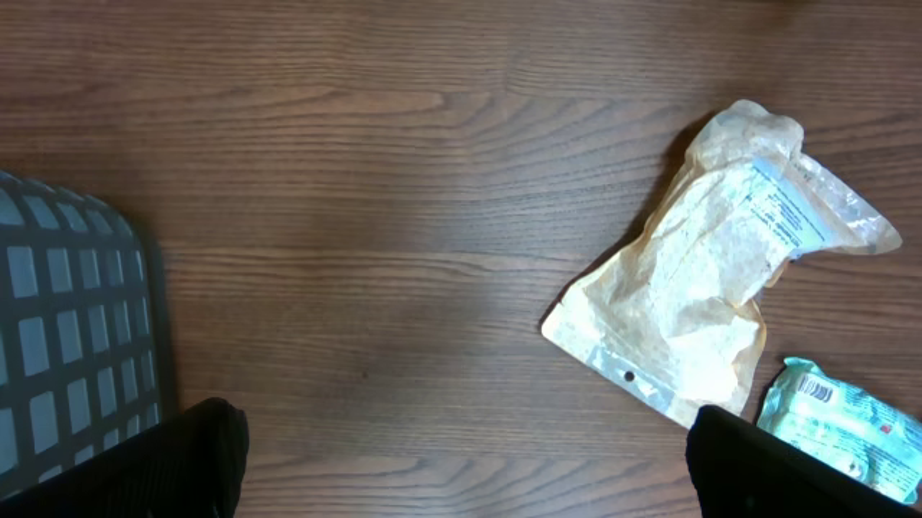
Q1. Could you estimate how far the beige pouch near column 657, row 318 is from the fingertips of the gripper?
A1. 10.8 inches

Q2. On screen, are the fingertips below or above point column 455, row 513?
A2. above

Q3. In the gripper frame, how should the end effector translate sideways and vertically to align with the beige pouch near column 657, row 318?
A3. 5.5 inches to the right; 4.4 inches down

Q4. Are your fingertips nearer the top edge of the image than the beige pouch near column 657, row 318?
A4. no

